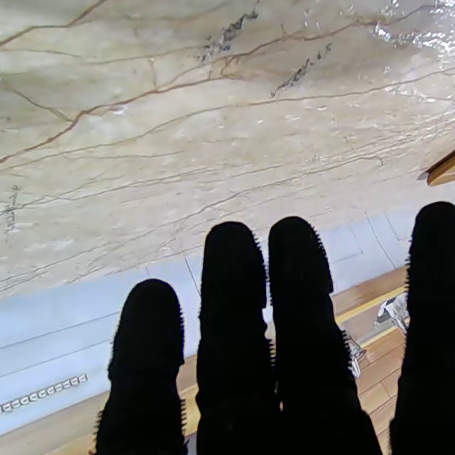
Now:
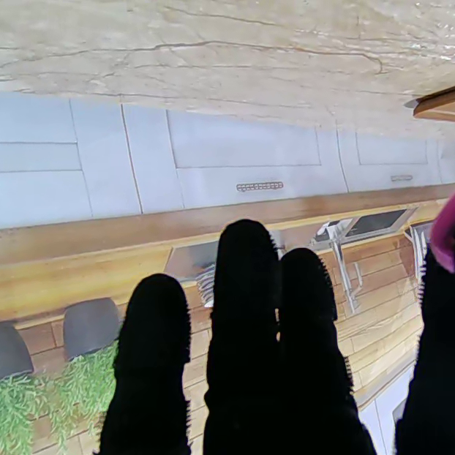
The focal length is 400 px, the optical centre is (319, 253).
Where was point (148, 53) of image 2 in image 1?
[197, 216]
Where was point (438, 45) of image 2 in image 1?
[420, 130]
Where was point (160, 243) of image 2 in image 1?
hidden
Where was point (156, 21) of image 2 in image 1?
[197, 193]
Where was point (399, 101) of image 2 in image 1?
[410, 178]
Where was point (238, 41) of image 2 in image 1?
[260, 184]
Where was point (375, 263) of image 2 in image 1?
hidden
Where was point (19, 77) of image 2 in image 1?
[108, 263]
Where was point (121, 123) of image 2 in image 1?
[187, 272]
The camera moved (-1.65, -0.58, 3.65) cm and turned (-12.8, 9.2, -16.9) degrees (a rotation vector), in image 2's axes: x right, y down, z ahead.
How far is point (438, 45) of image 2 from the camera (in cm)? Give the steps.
In image 1: (420, 130)
Lens distortion: small
Without the rotation = (420, 130) rotated by (12.8, -9.2, 16.9) degrees = (407, 60)
Parallax in x = 407 - 438 = -31 px
Pixels from centre = 407 - 319 = 88 px
Depth = (focal length * move right - pixels from centre * move ahead) / parallax = (400 * (-1.65) - 88 * 3.65) / (-31) = (-660 - 321.2) / (-31) = -981.2 / (-31) = 31.7 cm
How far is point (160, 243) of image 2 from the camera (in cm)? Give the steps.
In image 1: hidden, so can't triangulate
Depth ~ 45.0 cm
